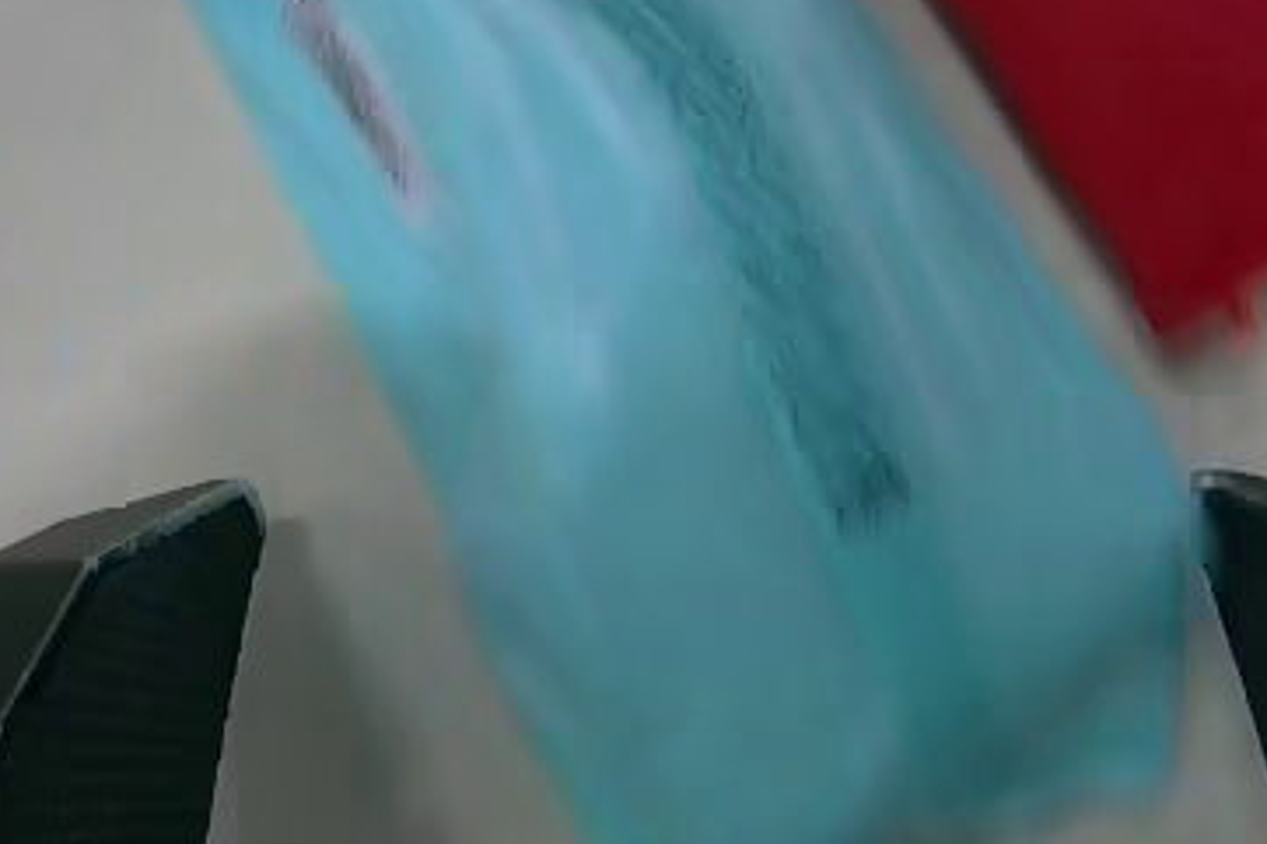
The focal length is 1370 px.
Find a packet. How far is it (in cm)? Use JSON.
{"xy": [680, 414], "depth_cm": 8.9}
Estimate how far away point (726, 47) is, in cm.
9.6
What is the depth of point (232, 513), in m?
0.099
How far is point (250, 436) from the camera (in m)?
0.107
